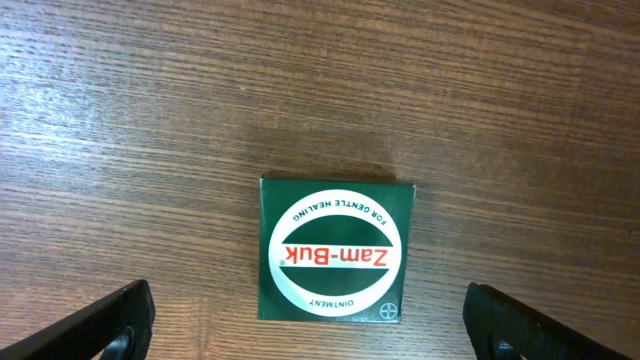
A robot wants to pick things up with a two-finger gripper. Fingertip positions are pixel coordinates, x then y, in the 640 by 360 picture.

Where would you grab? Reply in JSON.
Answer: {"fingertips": [[238, 237], [417, 241]]}

